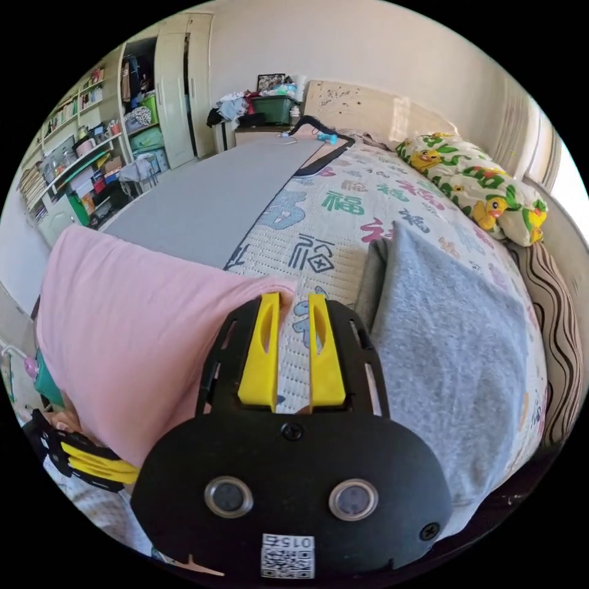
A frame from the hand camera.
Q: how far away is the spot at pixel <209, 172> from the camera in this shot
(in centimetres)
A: It's roughly 46.0 centimetres from the lens.
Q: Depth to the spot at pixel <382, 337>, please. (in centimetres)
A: About 16.9 centimetres.
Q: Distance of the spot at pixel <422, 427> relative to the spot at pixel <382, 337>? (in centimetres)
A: approx 11.1 centimetres
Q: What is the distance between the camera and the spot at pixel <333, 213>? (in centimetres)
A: I'd say 35.7 centimetres.
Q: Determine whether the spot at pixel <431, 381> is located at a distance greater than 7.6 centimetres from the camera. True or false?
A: True
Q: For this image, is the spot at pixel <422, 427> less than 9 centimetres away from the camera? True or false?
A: False
